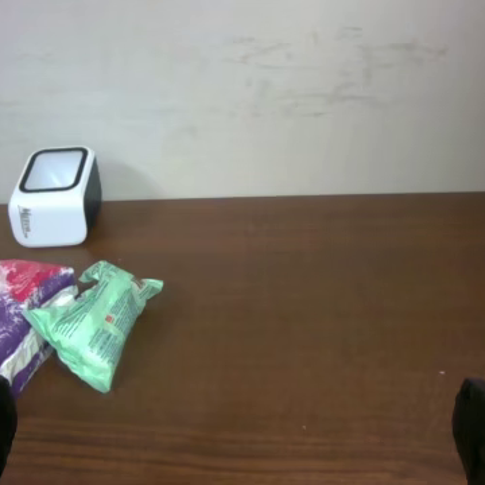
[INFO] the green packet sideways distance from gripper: 110mm left
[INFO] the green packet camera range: 330mm
